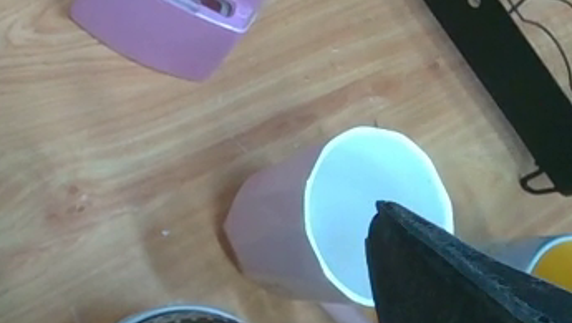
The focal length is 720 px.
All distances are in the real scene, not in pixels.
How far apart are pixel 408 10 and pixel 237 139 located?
17.2 cm

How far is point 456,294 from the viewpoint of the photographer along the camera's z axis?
109mm

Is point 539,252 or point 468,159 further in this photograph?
point 468,159

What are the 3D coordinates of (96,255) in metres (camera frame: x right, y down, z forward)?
(-0.104, 0.052, 0.384)

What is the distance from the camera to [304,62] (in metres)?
0.474

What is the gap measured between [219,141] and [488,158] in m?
0.208

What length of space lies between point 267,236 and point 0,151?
5.86 inches

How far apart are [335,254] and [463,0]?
23.1 cm

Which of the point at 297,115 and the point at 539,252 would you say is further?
the point at 297,115

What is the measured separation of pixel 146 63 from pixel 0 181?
0.358 feet

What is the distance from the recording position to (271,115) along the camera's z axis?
0.455m

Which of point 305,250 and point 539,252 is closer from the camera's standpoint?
point 305,250

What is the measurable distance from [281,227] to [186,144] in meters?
0.103

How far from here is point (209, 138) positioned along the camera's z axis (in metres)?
0.431

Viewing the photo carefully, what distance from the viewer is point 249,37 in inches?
17.98

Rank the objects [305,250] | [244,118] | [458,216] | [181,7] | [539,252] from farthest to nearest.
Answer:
[458,216] > [244,118] > [539,252] > [181,7] > [305,250]

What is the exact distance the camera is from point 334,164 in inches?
13.37

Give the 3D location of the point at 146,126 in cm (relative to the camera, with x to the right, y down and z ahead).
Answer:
(-8.2, -2.0, 41.2)

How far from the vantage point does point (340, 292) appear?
327mm

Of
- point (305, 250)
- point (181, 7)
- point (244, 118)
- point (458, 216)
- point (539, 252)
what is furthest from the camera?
point (458, 216)

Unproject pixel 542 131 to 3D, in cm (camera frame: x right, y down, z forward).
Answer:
(16.6, -2.1, 50.4)

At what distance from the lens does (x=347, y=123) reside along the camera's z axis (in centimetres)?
48.2

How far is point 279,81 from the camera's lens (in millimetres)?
462
